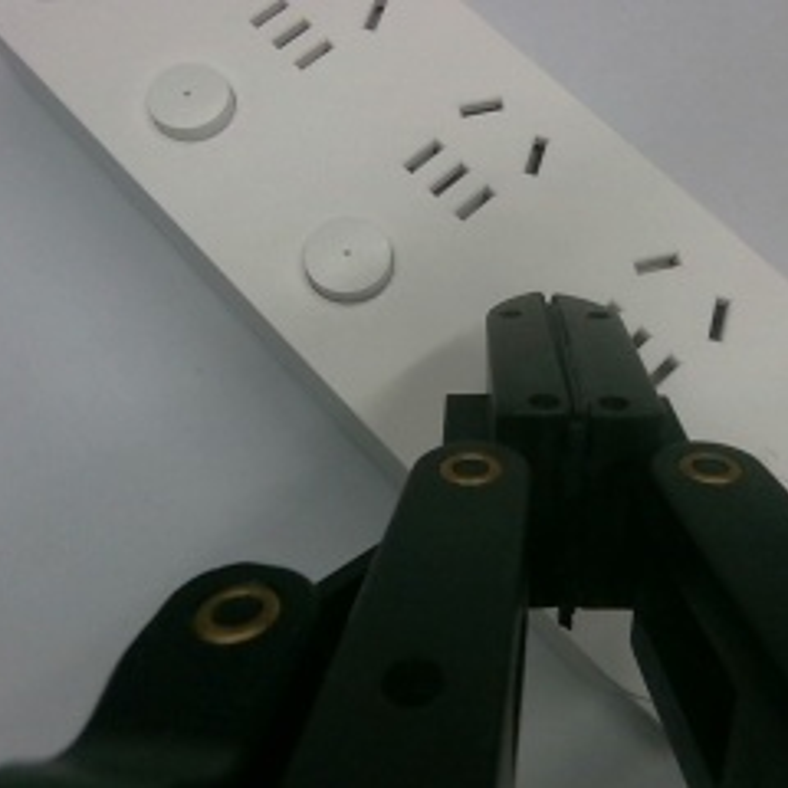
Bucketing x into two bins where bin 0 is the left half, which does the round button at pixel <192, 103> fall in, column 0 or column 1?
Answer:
Column 0.
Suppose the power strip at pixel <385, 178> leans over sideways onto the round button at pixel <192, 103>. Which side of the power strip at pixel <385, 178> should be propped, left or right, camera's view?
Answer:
Left.
